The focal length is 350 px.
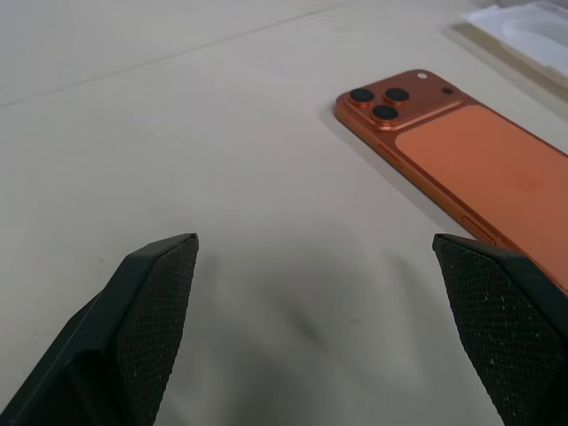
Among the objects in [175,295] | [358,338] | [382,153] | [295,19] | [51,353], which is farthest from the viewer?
[295,19]

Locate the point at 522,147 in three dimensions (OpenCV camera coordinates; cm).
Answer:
(11.9, -3.3, 17.3)

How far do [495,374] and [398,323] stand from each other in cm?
5.0

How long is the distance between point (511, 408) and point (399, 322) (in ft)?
0.181

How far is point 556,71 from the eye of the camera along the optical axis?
9.10 inches

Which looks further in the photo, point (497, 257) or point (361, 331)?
point (361, 331)

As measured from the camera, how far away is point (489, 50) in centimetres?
26.3

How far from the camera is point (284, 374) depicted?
108 millimetres

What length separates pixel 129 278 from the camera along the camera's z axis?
68mm

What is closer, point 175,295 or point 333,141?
point 175,295

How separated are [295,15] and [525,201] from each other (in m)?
0.241

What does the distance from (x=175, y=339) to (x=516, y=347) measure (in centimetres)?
7.1

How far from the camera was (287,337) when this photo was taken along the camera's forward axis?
0.116 metres

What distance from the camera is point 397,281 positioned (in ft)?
0.443

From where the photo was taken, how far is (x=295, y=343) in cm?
11.5

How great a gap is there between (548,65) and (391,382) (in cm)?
25.1

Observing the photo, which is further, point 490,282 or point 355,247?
point 355,247

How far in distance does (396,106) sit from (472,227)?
81 millimetres

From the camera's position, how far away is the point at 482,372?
3.02 inches

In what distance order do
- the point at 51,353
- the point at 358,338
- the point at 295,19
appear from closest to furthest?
1. the point at 51,353
2. the point at 358,338
3. the point at 295,19

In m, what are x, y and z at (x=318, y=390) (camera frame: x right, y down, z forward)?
(0.010, 0.054, 0.106)

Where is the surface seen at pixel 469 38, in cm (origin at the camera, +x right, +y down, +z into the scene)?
(14.6, -13.9, 27.4)

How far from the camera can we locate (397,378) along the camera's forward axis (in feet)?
0.352
